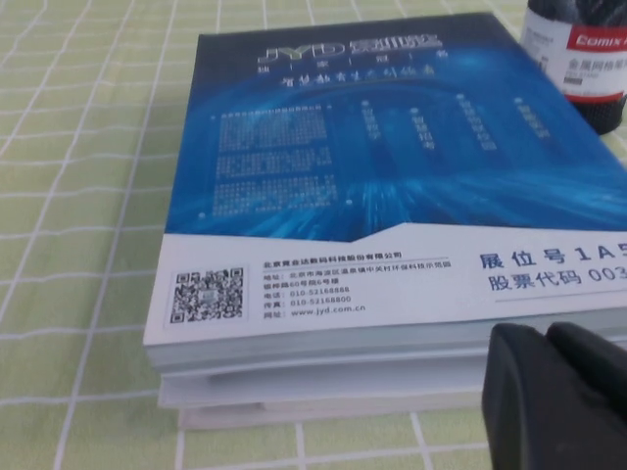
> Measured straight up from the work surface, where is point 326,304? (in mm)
60mm
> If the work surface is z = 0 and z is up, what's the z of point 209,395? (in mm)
20mm
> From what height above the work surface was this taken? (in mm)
218mm
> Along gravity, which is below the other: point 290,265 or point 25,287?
point 25,287
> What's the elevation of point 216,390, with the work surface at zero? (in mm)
21mm
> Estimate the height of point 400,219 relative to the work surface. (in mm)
61mm
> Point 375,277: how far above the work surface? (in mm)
60mm
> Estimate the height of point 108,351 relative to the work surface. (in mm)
0mm
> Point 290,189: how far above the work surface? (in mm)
61mm
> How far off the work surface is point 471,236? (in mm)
61mm
